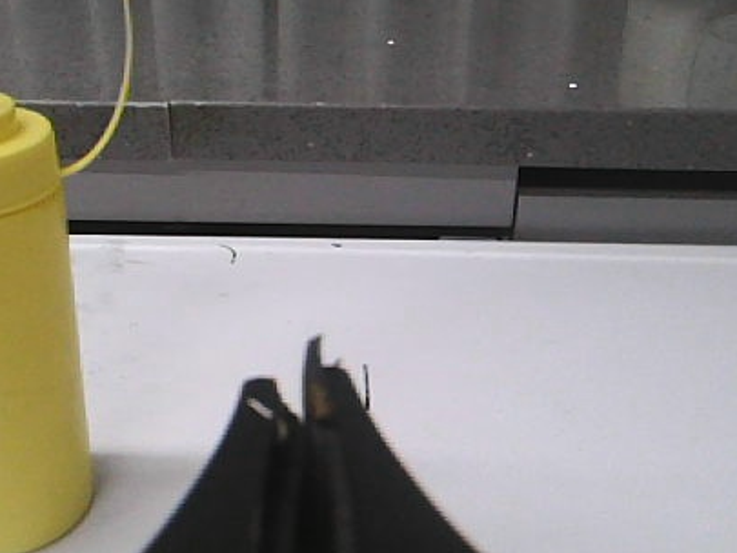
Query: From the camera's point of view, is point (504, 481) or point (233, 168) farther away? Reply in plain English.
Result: That would be point (233, 168).
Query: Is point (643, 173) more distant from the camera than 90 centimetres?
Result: no
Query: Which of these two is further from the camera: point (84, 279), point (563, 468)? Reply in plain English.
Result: Point (84, 279) is further away.
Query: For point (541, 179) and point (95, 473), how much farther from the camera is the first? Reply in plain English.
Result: About 21.5 centimetres further away.
